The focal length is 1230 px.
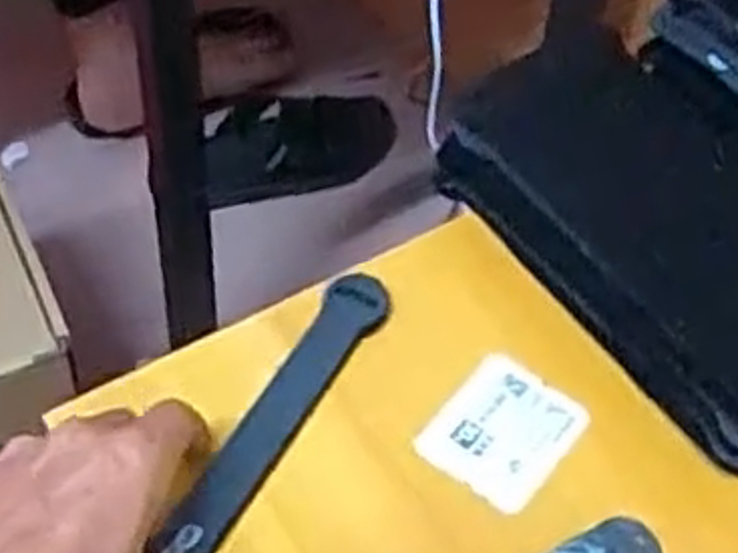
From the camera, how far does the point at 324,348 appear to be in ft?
1.680

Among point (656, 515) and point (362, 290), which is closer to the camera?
point (656, 515)

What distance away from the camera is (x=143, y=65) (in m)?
1.262

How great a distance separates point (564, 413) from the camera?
50.5 cm

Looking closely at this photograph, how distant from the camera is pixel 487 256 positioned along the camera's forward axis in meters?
0.544

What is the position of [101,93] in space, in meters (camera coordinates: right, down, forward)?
(-0.283, -0.194, 1.300)

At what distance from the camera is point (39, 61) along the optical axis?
1.257 metres

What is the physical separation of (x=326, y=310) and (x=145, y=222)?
789mm

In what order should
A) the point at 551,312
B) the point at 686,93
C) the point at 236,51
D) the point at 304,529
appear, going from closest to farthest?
the point at 304,529 < the point at 551,312 < the point at 686,93 < the point at 236,51

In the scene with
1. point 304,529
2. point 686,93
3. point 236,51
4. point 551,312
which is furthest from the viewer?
point 236,51

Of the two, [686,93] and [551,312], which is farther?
[686,93]

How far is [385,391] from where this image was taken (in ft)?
1.666

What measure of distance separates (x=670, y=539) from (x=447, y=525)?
0.085 meters

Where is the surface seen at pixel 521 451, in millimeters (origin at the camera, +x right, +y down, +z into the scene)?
(61, 70, 497)

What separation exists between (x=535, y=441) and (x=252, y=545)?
12.2 centimetres

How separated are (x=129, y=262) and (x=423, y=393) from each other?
83.5 centimetres

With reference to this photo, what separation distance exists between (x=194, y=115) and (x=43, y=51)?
0.170 m

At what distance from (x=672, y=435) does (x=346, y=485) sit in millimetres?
134

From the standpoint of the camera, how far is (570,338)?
20.55 inches

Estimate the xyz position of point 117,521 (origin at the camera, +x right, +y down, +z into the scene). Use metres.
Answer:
(-0.079, 0.077, 0.392)

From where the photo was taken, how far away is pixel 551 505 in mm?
481

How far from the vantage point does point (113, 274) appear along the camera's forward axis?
1.298m

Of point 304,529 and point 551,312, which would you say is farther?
point 551,312
